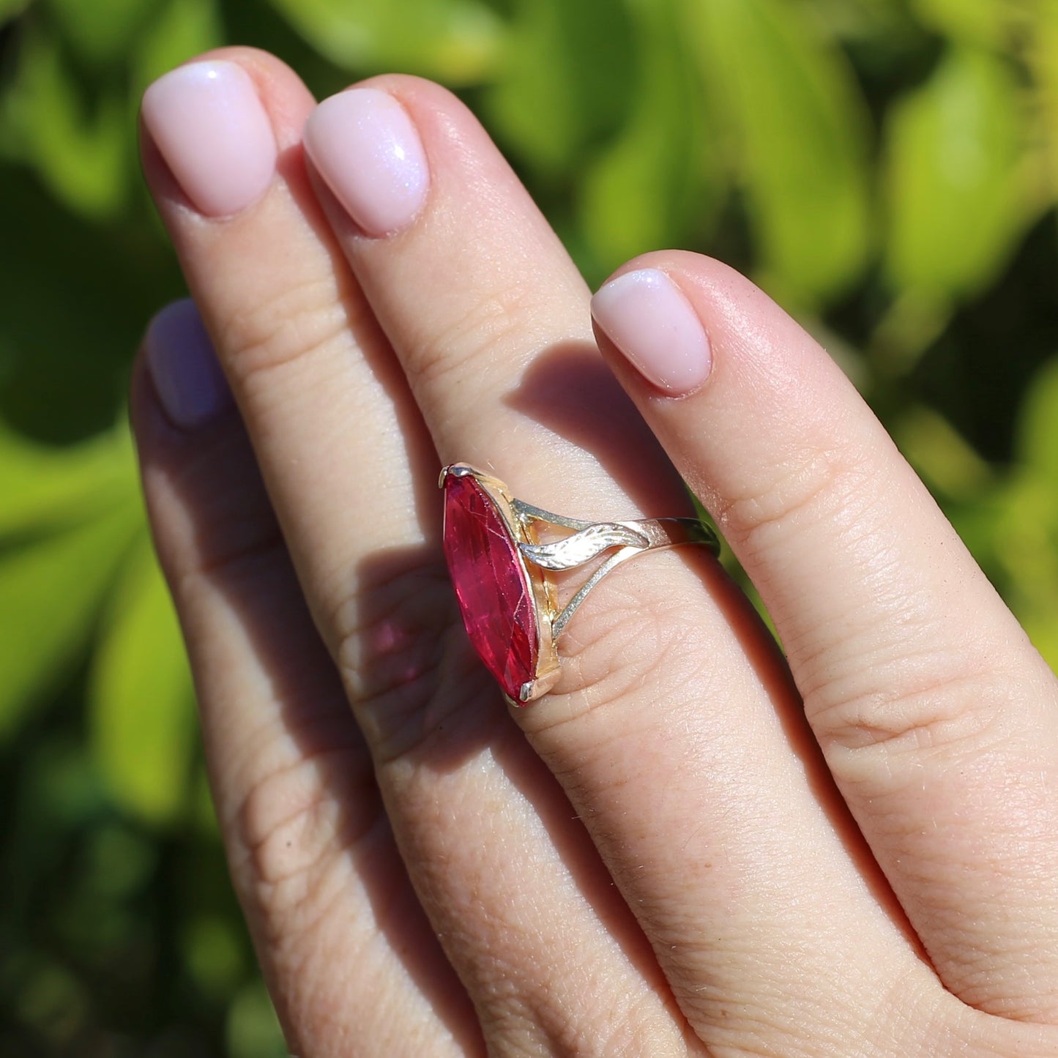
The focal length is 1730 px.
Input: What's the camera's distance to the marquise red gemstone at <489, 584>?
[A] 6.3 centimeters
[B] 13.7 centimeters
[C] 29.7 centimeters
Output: B
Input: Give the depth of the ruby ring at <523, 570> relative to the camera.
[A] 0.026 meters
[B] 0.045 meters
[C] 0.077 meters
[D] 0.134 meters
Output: D
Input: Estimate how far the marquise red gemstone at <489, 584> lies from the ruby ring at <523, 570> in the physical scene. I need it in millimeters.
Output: 4 millimeters.
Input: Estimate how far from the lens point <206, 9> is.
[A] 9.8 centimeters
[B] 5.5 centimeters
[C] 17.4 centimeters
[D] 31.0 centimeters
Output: C
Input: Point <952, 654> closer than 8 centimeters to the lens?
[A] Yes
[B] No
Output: B
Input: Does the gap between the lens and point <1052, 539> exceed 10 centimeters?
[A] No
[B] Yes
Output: B
